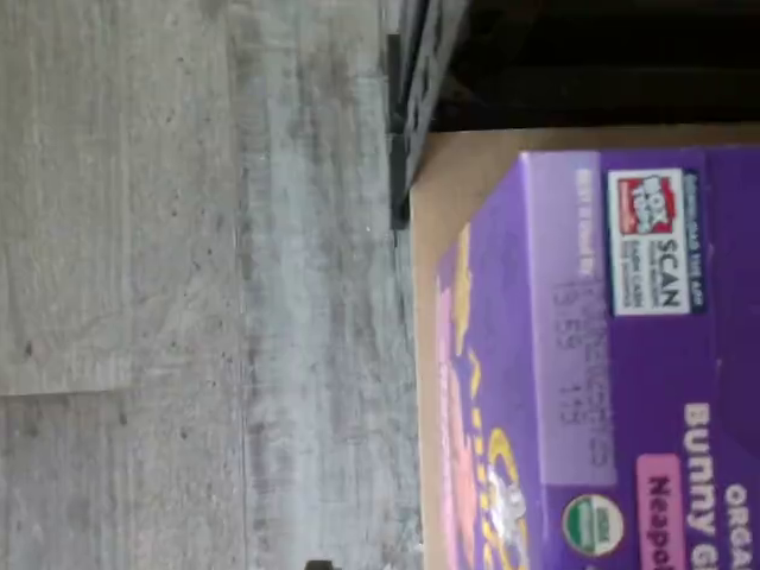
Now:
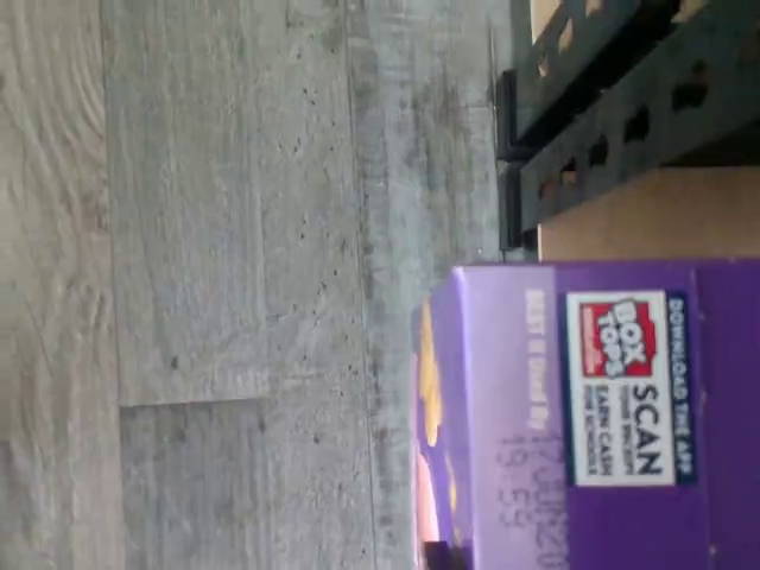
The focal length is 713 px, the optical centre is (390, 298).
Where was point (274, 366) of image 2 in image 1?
[139, 353]
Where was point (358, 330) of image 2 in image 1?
[233, 314]
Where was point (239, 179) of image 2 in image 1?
[106, 151]
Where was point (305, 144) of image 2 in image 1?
[180, 114]
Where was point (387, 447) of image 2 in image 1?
[264, 442]
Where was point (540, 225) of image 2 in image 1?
[413, 188]
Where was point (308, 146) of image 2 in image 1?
[182, 116]
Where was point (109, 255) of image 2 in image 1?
out of view
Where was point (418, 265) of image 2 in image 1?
[301, 244]
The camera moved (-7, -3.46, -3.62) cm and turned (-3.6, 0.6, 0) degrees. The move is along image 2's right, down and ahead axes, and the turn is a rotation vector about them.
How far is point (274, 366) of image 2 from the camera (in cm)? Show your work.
Same point in image 1: (139, 353)
Lens distortion: small
Corrected for the turn = (139, 353) rotated by (3.6, -0.6, 0) degrees = (131, 308)
Disparity in x = 131 - 274 = -143 px
Pixels from centre = 131 - 390 = -259 px
Depth = (focal length * move right - pixels from centre * move ahead) / disparity = (713 * (-7) - (-259) * (-3.62)) / (-143) = (-4991 - 937.58) / (-143) = -5928.58 / (-143) = 41.5 cm
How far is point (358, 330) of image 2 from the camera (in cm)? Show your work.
Same point in image 1: (233, 314)
Lens distortion: small
Corrected for the turn = (233, 314) rotated by (3.6, -0.6, 0) degrees = (225, 269)
Disparity in x = 225 - 358 = -133 px
Pixels from centre = 225 - 390 = -165 px
Depth = (focal length * move right - pixels from centre * move ahead) / disparity = (713 * (-7) - (-165) * (-3.62)) / (-133) = (-4991 - 597.3) / (-133) = -5588.3 / (-133) = 42.0 cm
